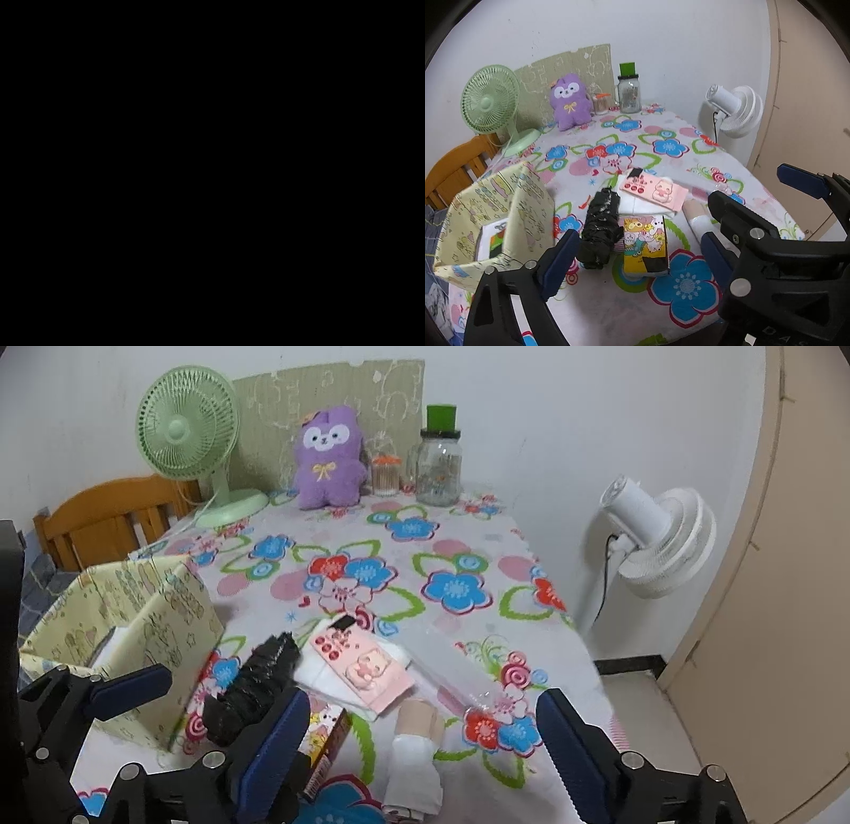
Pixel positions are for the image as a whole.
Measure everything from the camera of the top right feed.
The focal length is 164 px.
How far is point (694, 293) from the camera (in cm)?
14.9
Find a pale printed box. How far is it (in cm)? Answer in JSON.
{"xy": [529, 207], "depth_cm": 15.9}
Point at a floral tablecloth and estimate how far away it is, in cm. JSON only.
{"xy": [611, 301], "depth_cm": 15.0}
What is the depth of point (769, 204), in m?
0.22
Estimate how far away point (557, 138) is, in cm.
45.7
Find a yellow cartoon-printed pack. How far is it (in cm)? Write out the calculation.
Position in the image: (647, 245)
Edges: (624, 247), (667, 245)
Size in pixels = √((667 − 624)² + (247 − 245)²) = 43 px
Real size ≈ 4.8 cm
Depth = focal length × real size ÷ size in pixels = 164 × 4.8 ÷ 43 = 18.3 cm
